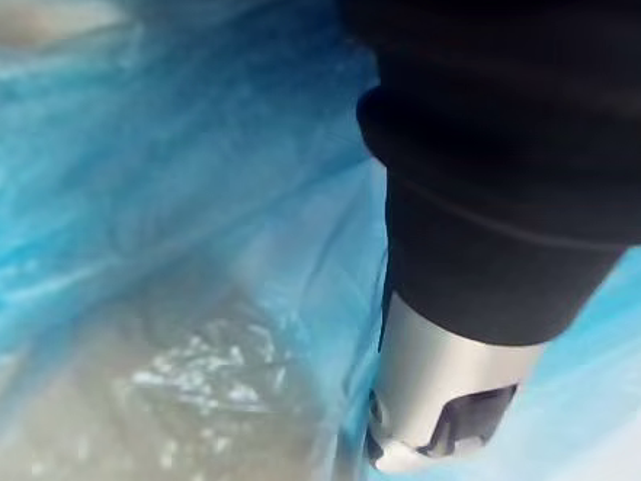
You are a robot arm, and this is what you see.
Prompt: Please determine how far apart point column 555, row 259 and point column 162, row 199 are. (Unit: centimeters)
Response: My estimate is 11.0 cm.

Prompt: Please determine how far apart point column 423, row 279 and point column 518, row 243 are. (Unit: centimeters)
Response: My estimate is 2.2 cm.

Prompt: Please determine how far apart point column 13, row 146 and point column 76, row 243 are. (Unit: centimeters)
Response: My estimate is 3.2 cm.

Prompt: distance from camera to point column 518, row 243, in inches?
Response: I'd say 3.1 in.

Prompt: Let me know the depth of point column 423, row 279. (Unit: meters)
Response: It's roughly 0.095 m from the lens.

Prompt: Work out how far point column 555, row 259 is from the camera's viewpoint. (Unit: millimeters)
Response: About 80 mm from the camera.

